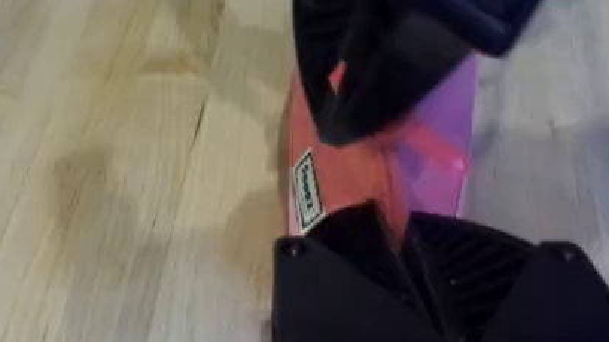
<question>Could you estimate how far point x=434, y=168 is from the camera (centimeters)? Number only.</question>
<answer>18.6</answer>
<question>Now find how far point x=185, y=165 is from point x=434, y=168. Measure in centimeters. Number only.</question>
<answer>16.9</answer>
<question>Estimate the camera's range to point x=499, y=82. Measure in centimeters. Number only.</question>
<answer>35.2</answer>
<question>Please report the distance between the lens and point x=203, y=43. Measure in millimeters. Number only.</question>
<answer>358</answer>
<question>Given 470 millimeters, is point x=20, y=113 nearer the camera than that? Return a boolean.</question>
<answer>True</answer>
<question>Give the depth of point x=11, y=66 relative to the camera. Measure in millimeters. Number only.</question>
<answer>342</answer>
